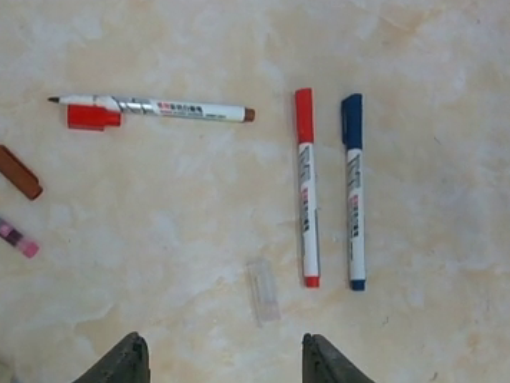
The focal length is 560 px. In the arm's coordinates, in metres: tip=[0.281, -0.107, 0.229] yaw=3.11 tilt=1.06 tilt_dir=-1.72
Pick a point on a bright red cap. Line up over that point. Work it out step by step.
Bright red cap: at (90, 118)
Spot straight below the gripper: (164, 366)
Gap right in the image ≈ -0.051 m
Gap up in the image ≈ 0.155 m
Image right, in the arm's axes = (cos(yaw), sin(yaw)) = (cos(3.11), sin(3.11)) = (-1.000, 0.032)
Image up, in the arm's axes = (-sin(yaw), cos(yaw)) = (-0.032, -1.000)
Move = gap right * image right + gap up * image up = -0.051 * (-1.000, 0.032) + 0.155 * (-0.032, -1.000) = (0.046, -0.157) m
New position = tip + move = (0.281, -0.107) + (0.046, -0.157) = (0.327, -0.264) m
Distance to move = sqrt(0.046^2 + (-0.157)^2) = 0.164 m
Lined up before moving (within 0.02 m)? 0.164 >= 0.02, so no
